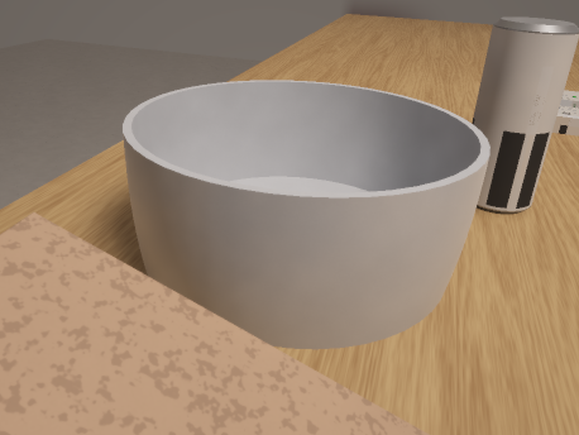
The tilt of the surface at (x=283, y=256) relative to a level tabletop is 87 deg.
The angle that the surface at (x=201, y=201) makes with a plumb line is 1 deg.
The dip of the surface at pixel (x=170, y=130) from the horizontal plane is 88 deg.
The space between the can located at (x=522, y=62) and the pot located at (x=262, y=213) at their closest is 5.0 centimetres.
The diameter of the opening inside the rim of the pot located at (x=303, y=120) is 19.0 centimetres.
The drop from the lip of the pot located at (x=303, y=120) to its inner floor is 7.4 centimetres.
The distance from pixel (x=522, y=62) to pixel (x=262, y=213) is 22.8 centimetres.
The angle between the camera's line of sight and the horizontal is 28 deg.
